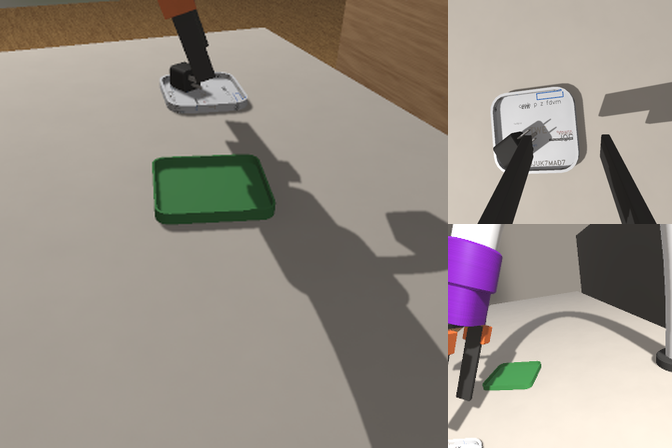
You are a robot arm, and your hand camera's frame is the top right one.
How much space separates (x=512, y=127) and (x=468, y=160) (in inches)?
3.47

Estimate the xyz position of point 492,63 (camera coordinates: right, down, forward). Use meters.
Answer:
(-0.096, -0.070, 0.249)

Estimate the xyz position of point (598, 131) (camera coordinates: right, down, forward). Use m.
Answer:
(0.049, 0.024, 0.208)

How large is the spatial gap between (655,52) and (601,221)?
21.6 cm

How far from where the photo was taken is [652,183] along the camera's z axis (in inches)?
7.54

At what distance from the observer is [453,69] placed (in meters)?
0.267

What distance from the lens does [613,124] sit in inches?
8.03

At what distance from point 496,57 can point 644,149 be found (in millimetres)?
231

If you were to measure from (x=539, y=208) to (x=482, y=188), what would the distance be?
3.47 inches

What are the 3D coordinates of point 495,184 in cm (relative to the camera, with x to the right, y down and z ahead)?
(-9.1, 10.2, 24.6)

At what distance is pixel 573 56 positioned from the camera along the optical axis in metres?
0.218

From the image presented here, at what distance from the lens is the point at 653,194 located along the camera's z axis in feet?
0.627

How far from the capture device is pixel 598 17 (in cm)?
21.0

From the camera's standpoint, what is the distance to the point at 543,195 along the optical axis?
0.745 feet

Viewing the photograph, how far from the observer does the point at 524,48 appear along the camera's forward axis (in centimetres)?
23.6

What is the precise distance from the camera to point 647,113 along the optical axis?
19.4cm

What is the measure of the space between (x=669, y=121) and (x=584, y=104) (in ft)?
0.331
